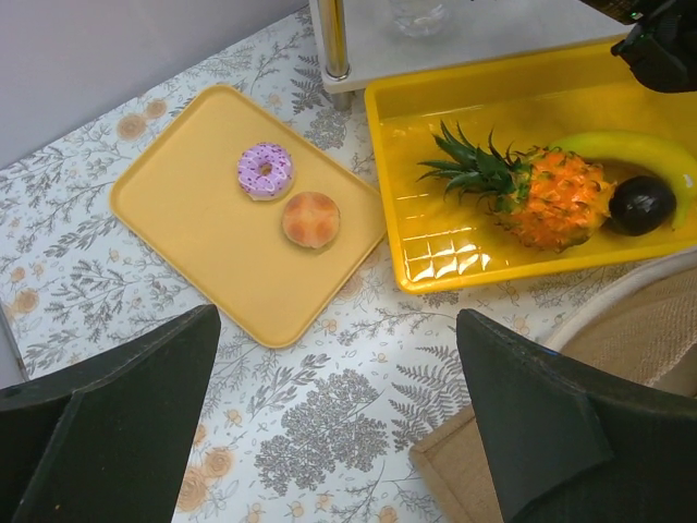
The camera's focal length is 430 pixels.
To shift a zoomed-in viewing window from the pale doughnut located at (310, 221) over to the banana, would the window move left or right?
right
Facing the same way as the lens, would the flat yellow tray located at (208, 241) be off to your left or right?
left
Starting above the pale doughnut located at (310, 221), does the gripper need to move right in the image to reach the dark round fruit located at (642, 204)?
yes
